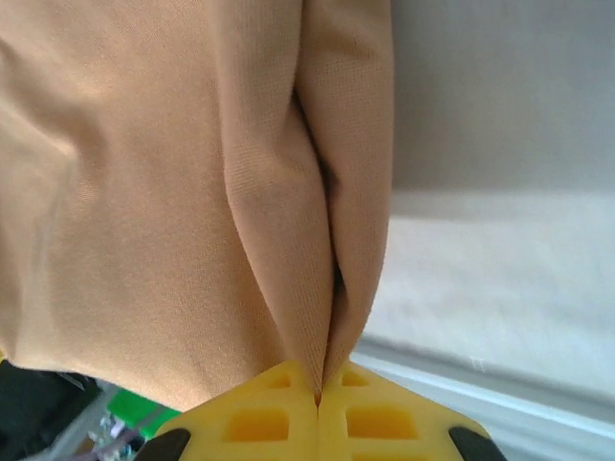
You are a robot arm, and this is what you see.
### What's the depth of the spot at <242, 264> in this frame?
The range from the camera to the spot at <242, 264> is 0.102 meters.

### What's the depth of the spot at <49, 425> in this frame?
The range from the camera to the spot at <49, 425> is 0.367 meters.

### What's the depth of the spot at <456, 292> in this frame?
The range from the camera to the spot at <456, 292> is 0.130 meters.

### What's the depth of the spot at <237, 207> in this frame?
The range from the camera to the spot at <237, 207> is 0.076 meters.

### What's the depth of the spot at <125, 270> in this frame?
The range from the camera to the spot at <125, 270> is 0.120 meters.

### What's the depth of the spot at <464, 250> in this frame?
The range from the camera to the spot at <464, 250> is 0.113 meters.

